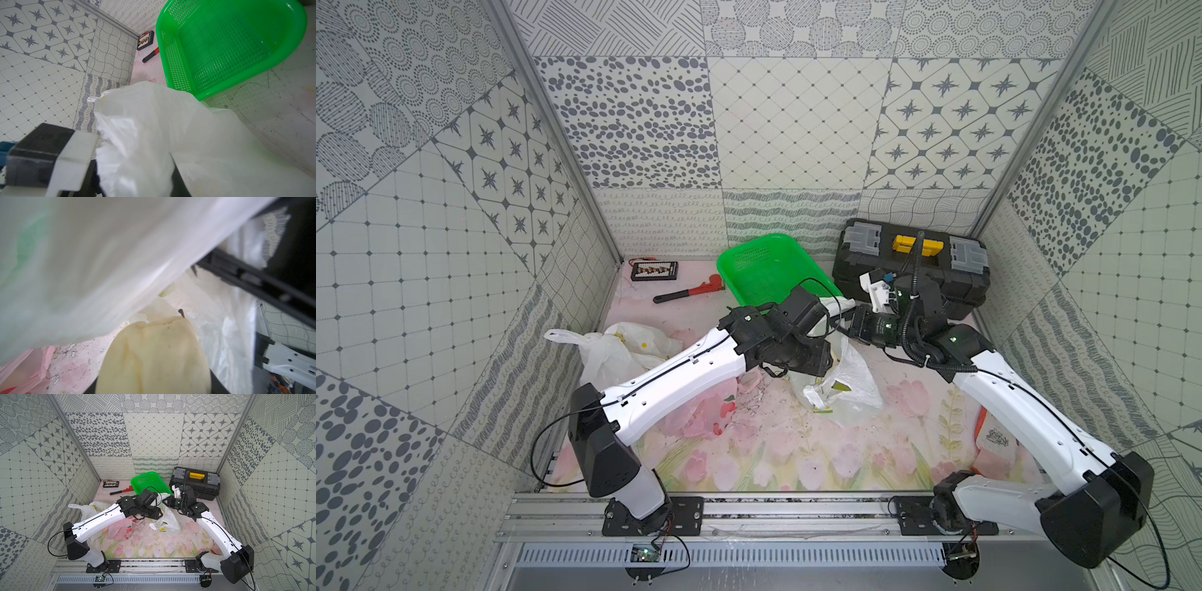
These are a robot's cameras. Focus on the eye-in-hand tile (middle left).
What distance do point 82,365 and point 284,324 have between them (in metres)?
0.795

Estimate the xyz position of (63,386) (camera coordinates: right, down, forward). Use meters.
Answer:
(-0.211, 0.201, 0.252)

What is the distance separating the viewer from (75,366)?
0.858 feet

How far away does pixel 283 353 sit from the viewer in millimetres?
252

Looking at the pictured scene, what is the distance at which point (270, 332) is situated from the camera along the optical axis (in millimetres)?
560

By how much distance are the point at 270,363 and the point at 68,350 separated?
46.7 cm

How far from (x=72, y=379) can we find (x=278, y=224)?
0.776 m

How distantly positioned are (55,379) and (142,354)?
0.323 m

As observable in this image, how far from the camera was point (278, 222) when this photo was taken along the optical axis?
39.5 centimetres

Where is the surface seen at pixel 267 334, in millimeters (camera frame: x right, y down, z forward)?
(573, 199, 565)

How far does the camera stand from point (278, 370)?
0.799 ft

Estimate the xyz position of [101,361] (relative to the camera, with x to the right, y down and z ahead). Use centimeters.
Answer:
(-13.8, 16.4, 28.2)

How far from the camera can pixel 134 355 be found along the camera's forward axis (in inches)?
2.41

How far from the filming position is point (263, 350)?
271 mm

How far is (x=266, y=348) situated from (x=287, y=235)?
331 millimetres

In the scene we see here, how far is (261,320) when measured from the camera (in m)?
0.546

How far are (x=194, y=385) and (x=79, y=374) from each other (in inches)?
12.73

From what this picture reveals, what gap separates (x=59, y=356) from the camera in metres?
0.250
